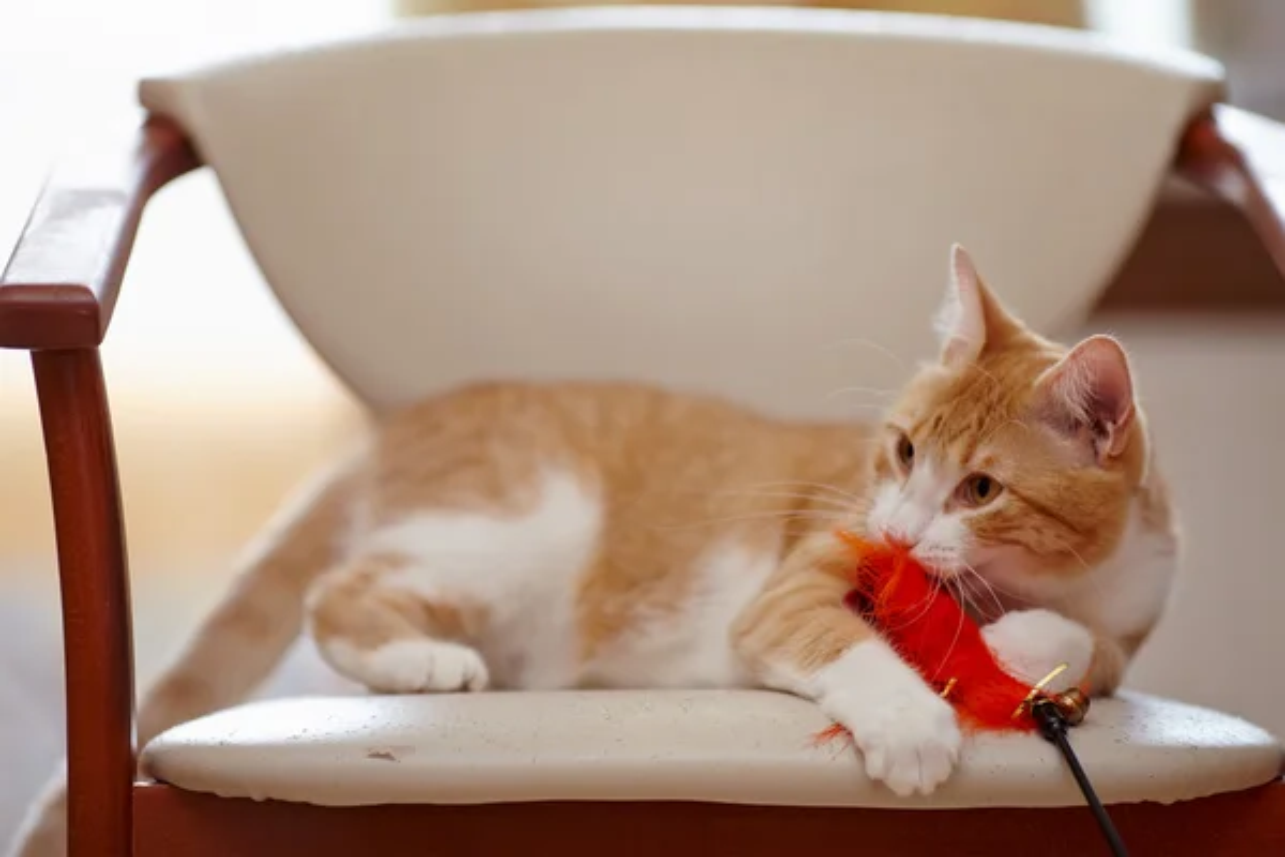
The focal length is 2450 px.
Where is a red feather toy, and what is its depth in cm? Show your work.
Pixel: (943, 641)
Edge pixels: (838, 534), (1035, 727)
Size in pixels = √((1035 − 838)² + (727 − 534)²) = 276 px
Physical size ≈ 11.0 cm
Distance from the camera = focal length × physical size / size in pixels = 2450 × 11.0 / 276 = 97.6 cm
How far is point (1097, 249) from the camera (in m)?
1.258
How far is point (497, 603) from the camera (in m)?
1.127
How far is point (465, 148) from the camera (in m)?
1.267
